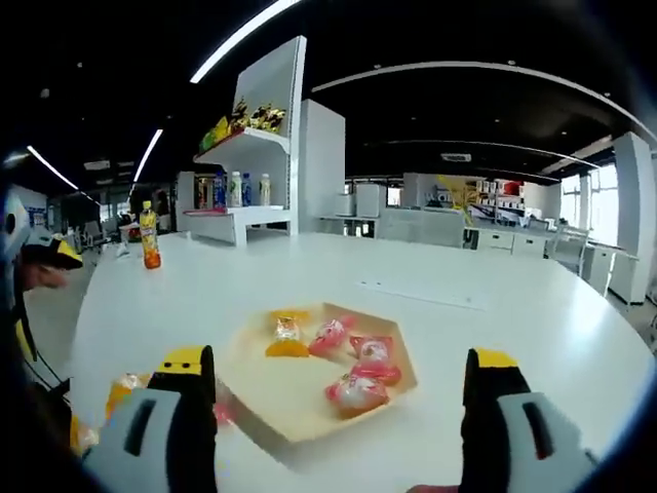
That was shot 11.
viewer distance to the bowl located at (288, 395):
0.168 m
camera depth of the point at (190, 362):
0.070 m
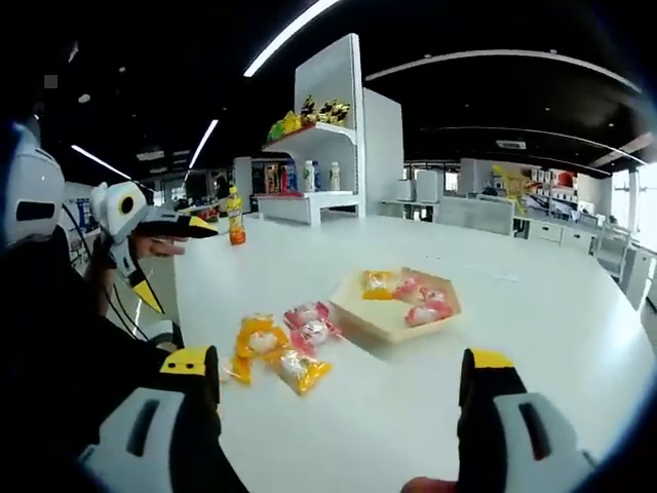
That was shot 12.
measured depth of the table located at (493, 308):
0.302 m
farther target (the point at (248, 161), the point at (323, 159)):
the point at (248, 161)
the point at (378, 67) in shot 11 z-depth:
1.912 m
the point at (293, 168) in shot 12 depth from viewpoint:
1.268 m
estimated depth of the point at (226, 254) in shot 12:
0.654 m
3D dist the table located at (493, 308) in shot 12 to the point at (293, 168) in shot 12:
1.265 m
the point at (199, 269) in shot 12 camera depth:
0.517 m
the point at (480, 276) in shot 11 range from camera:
0.496 m
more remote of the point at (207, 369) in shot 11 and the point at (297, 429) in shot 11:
the point at (297, 429) in shot 11
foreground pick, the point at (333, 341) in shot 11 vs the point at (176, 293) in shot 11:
the point at (333, 341) in shot 11
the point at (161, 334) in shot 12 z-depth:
0.328 m
